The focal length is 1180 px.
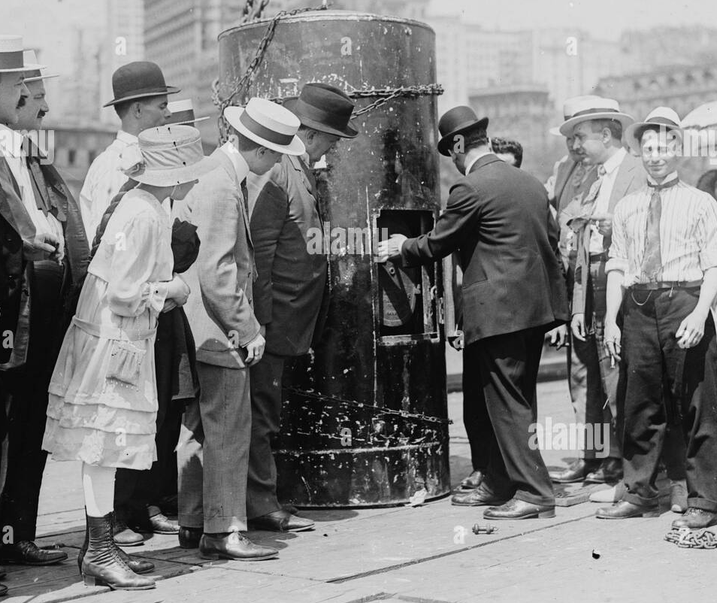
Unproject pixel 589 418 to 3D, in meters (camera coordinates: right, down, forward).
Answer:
(1.55, 0.78, 7.95)

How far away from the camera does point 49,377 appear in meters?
5.85

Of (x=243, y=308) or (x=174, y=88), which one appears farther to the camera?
(x=174, y=88)

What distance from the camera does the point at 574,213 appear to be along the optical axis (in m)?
7.95

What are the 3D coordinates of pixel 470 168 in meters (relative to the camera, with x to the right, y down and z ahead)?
(0.67, -0.79, 7.04)

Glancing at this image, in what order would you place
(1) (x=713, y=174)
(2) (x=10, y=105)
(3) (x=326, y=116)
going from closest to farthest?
(2) (x=10, y=105) < (3) (x=326, y=116) < (1) (x=713, y=174)

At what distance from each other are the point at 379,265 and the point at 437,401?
3.07 feet

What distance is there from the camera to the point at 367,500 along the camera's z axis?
6932mm

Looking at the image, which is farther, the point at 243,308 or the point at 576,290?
the point at 576,290

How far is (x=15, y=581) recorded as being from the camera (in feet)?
17.7

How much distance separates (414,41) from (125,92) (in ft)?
5.75

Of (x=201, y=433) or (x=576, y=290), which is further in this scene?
(x=576, y=290)

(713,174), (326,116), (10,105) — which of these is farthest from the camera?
(713,174)

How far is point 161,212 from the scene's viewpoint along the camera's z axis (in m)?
5.26

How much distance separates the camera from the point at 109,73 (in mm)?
41667

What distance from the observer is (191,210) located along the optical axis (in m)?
5.73

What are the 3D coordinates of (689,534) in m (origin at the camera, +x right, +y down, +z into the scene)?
(1.65, 1.16, 5.90)

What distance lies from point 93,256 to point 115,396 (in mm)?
669

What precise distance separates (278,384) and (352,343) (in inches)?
22.8

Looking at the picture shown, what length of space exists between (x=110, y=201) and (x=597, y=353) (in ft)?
11.6

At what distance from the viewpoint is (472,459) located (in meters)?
7.51

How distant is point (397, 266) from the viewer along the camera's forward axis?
6922 mm

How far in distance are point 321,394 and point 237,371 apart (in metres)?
1.10
